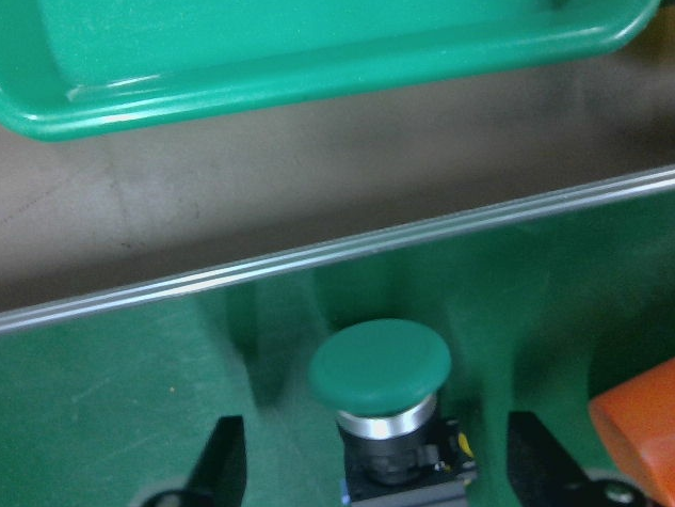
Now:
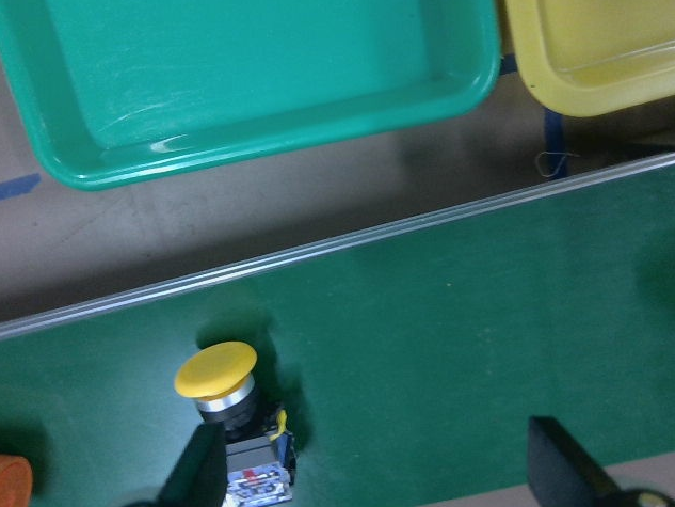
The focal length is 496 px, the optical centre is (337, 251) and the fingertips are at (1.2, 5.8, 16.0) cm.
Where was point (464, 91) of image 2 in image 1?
[612, 18]
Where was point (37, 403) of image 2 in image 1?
out of view
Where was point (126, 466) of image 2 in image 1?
out of view
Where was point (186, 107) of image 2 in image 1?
[199, 29]
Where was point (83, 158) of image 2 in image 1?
[41, 92]
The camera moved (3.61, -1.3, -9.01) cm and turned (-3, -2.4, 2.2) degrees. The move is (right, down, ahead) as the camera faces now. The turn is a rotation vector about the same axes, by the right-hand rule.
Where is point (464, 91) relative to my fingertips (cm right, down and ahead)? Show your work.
In image 1: (612, 18)
Lens distortion: small
With the camera's turn undone = (612, 18) rotated by (3, 2.4, -2.2) degrees = (638, -32)
Parallax in x = 638 - 464 = 174 px
Pixels from centre = 638 - 337 = 301 px
Depth = (focal length * move right - pixels from centre * move ahead) / parallax = (496 * 3.61 - 301 * (-9.01)) / 174 = (1790.56 - (-2712.01)) / 174 = 4502.57 / 174 = 25.9 cm
Right of the camera = (x - centre x) * depth / focal length = (464 - 337) * 25.9 / 496 = 6.6 cm
Down from the camera = (y - centre y) * depth / focal length = (91 - 251) * 25.9 / 496 = -8.4 cm
Offset = (right, down, depth) - fingertips = (6.6, -8.4, 25.9) - (1.2, 5.8, 16.0) = (5.4, -14.2, 9.9) cm
Would closing now pinch that exact spot? no
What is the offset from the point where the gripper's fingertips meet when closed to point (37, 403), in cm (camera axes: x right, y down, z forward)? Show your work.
In image 1: out of view, so can't triangulate
Depth by eye ≈ 25.1 cm
Right of the camera = (x - centre x) * depth / focal length = (37 - 337) * 25.1 / 496 = -15.2 cm
Down from the camera = (y - centre y) * depth / focal length = (403 - 251) * 25.1 / 496 = 7.7 cm
Offset = (right, down, depth) - fingertips = (-15.2, 7.7, 25.1) - (1.2, 5.8, 16.0) = (-16.4, 1.9, 9.1) cm
Would closing now pinch that exact spot? no
